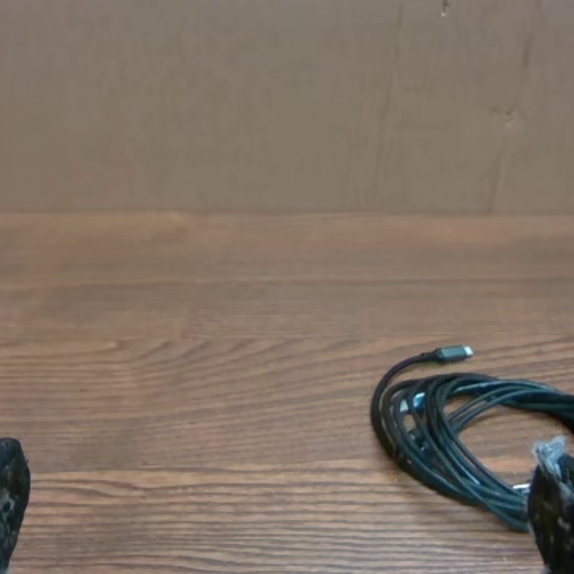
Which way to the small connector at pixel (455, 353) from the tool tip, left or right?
Right

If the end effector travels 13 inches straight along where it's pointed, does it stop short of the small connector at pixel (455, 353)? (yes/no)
No

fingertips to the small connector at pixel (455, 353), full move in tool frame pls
Right 4.9 inches; down 5.4 inches; forward 9.8 inches

